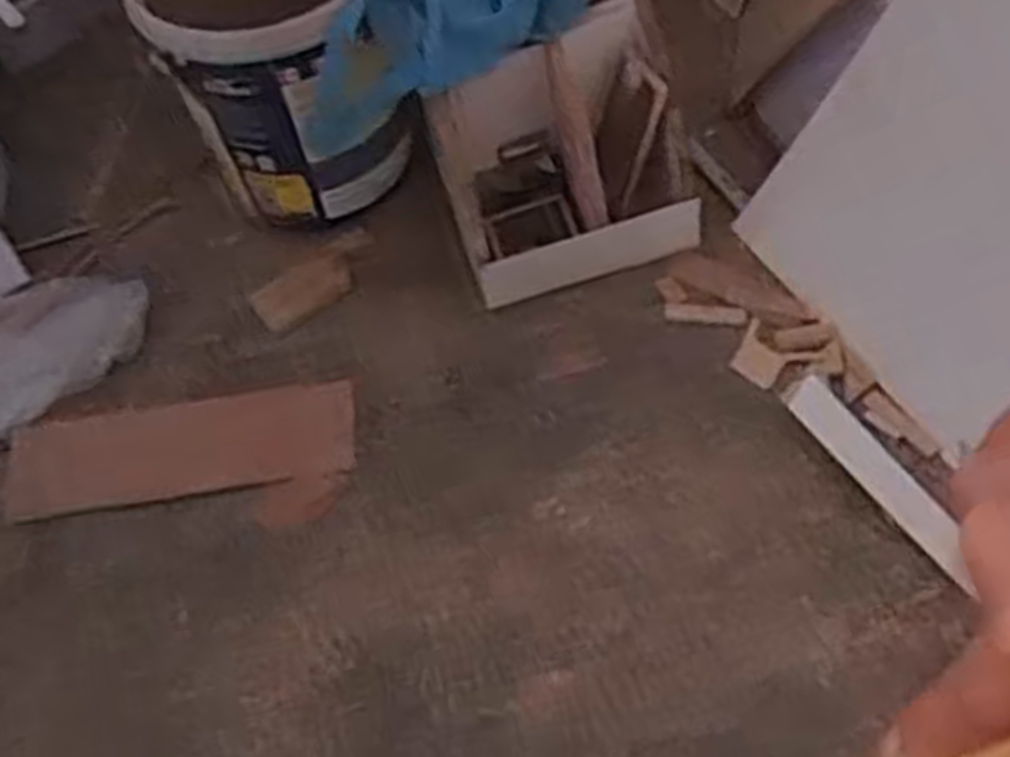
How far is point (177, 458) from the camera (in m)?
1.333
